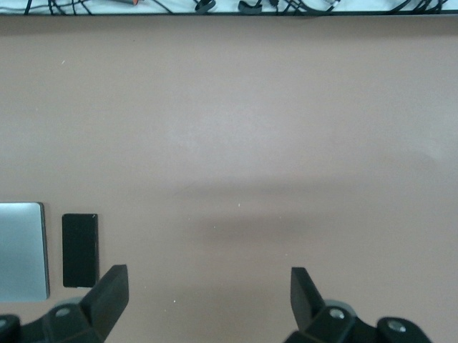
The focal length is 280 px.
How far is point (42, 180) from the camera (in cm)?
57.2
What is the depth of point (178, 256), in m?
0.581
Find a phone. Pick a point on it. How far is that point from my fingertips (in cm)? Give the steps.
Where the fingertips would meet: at (212, 273), depth ≈ 16.4 cm
Phone: at (79, 250), depth ≈ 57.6 cm
Forward = object depth - fingertip depth = 57.6 - 16.4 = 41.2 cm
Right of the fingertips ≈ -30.6 cm
Down from the fingertips ≈ 10.4 cm
Straight-line distance = √(forward² + right² + down²) = √(41.2² + (-30.6)² + 10.4²) = 52.4 cm
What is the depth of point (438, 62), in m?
0.548
